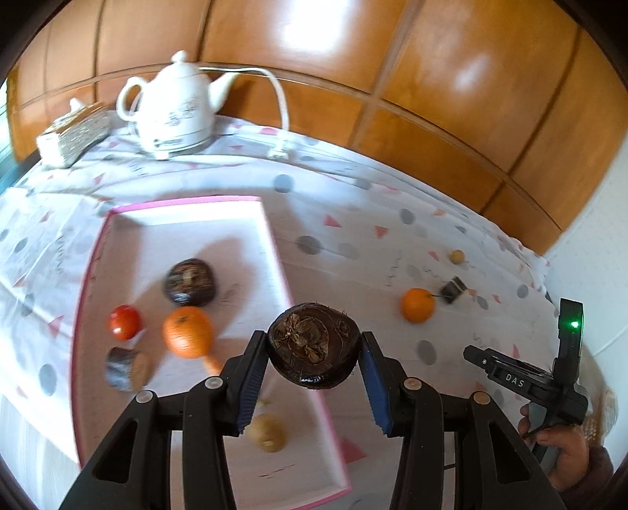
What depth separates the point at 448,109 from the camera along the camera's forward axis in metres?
0.348

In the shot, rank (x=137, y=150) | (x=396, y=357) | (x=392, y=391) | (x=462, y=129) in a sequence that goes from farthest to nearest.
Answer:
(x=462, y=129), (x=137, y=150), (x=396, y=357), (x=392, y=391)

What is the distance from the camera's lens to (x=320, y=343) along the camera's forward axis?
0.105 meters

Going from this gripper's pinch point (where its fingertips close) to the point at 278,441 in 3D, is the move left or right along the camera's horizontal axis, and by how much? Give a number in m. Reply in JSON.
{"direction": "left", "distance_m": 0.022}

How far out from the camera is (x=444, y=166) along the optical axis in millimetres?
451

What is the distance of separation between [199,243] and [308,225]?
0.451ft

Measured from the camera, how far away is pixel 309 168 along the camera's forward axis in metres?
0.405

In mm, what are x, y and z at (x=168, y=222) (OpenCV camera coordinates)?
(-167, -60, 242)

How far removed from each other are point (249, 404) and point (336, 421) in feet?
0.410

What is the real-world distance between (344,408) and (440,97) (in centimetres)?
54.1

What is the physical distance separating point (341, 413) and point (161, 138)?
0.461 meters

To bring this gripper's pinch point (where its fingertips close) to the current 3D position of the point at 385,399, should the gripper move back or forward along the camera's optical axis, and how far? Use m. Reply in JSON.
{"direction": "back", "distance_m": 0.061}

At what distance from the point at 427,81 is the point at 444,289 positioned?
1.302 ft

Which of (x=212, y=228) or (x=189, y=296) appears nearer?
(x=189, y=296)

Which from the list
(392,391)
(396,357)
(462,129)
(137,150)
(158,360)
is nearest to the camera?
(392,391)

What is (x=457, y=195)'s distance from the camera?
19.57 inches

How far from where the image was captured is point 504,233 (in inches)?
20.26

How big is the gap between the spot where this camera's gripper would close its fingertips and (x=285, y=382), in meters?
0.072

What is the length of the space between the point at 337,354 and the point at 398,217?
0.345 meters

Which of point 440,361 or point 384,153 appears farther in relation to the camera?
point 384,153

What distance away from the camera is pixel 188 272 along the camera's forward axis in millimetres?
182

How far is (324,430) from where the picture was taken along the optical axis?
143mm

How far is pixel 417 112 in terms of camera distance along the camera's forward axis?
14.69 inches

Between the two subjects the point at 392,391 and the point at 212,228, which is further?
the point at 212,228

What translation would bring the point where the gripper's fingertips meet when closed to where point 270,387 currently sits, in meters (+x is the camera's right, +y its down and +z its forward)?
(-0.032, 0.054, 0.041)

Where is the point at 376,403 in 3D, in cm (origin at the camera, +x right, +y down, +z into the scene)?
(2.4, 4.8, 7.8)

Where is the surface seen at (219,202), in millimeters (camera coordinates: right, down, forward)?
(-105, -81, 253)
